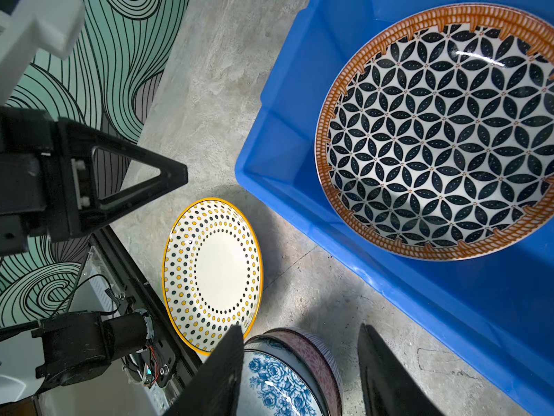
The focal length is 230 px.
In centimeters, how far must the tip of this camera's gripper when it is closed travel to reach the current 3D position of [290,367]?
12.1

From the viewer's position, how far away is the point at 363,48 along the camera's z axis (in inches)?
8.54

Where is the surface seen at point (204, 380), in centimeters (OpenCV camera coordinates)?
(-1.9, 4.4, 6.7)

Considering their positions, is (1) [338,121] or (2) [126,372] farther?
(2) [126,372]

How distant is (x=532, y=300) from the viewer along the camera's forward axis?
0.174m

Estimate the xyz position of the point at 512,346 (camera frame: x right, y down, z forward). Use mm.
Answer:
(174, 96, 157)

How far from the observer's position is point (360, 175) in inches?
9.42

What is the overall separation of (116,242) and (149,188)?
0.470 metres

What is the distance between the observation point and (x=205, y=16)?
0.462 m

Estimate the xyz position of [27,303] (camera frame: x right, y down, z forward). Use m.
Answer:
(-0.586, 0.212, 0.620)

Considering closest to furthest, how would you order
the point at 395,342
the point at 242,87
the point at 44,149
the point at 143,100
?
the point at 44,149, the point at 395,342, the point at 242,87, the point at 143,100

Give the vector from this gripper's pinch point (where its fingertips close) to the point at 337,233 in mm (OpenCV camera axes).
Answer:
(45, -29, 104)

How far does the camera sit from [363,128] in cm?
24.2

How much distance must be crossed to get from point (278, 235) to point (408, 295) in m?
0.197

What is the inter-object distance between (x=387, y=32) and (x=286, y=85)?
0.104 metres

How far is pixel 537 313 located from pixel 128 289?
24.18 inches

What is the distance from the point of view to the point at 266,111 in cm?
23.1

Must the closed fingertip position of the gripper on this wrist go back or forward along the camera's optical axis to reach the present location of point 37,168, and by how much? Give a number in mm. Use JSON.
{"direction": "forward", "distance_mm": 29}

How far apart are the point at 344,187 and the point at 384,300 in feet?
0.402

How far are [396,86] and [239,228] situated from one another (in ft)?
0.856

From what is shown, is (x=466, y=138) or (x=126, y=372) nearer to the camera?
(x=466, y=138)

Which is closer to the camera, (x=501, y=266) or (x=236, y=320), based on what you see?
(x=501, y=266)

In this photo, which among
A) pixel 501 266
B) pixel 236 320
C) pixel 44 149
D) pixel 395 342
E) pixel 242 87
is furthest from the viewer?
pixel 242 87

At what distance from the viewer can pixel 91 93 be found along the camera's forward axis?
50.8cm

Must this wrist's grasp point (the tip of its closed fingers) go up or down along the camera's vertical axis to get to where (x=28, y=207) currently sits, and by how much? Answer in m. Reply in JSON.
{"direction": "up", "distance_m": 0.049}

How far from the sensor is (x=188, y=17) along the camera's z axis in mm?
492

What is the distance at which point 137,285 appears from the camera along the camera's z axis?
0.504 m
